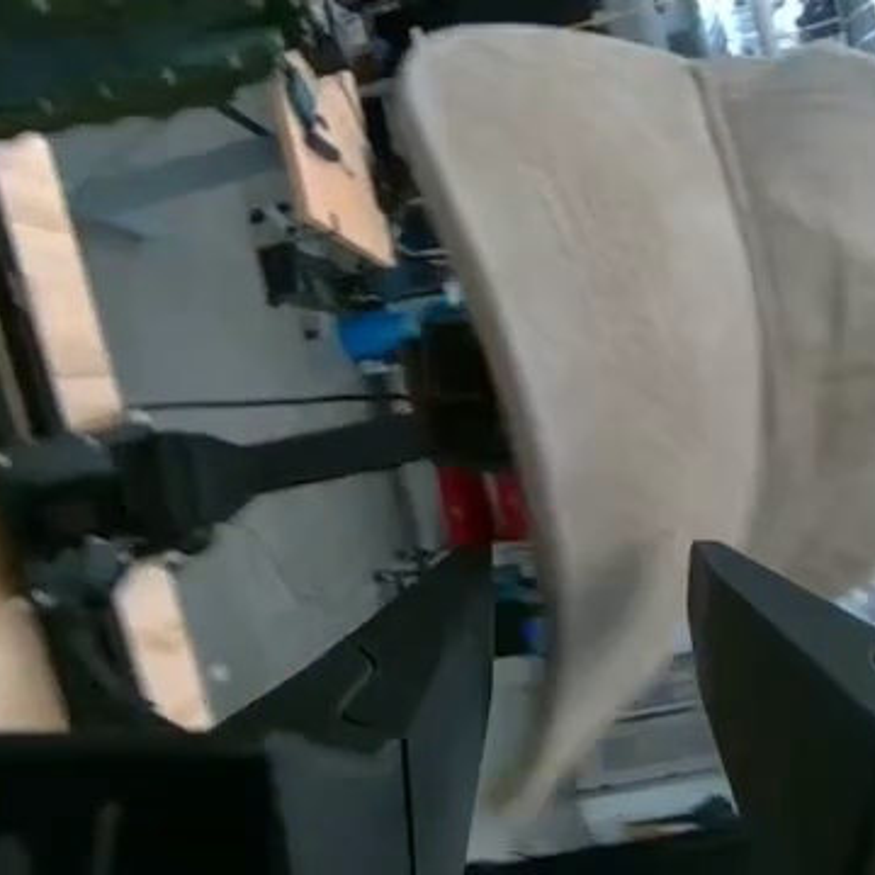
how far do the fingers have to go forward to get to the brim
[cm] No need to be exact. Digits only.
4

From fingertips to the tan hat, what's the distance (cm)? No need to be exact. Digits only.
8

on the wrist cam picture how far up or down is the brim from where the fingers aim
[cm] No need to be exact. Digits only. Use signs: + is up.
6

